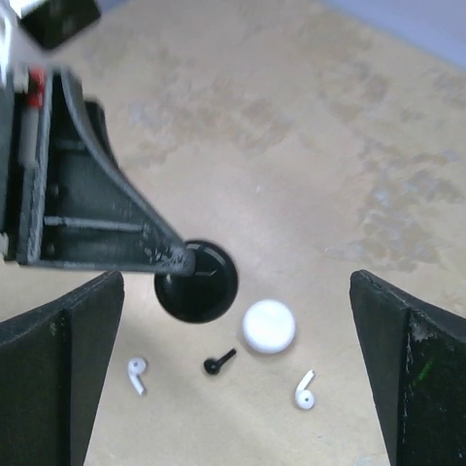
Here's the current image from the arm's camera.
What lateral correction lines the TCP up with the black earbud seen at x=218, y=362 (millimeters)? 17 mm to the left
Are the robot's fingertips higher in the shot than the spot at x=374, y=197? no
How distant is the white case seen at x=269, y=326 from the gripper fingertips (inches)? 8.3 in
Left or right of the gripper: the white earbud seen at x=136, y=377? left
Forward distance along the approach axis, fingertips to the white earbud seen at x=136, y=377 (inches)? 1.5 in
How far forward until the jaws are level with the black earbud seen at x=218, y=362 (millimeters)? 47 mm
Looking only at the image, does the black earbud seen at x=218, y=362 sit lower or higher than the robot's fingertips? lower
